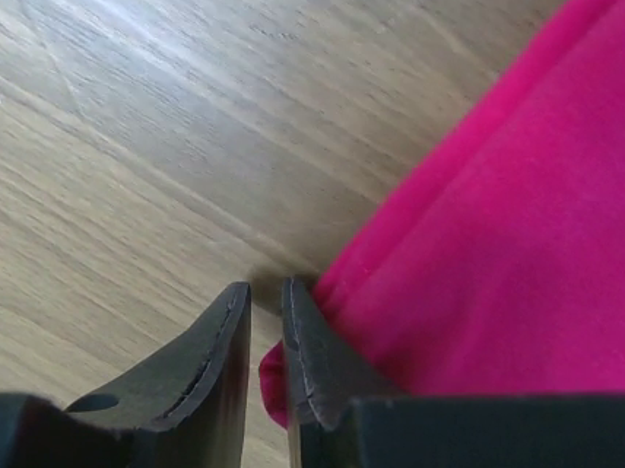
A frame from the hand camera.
depth at the spot at (59, 321) ... 17.6 centimetres
depth at the spot at (481, 334) ... 13.9 centimetres
depth at the spot at (116, 321) ... 17.2 centimetres
depth at the spot at (212, 9) ... 12.0 centimetres
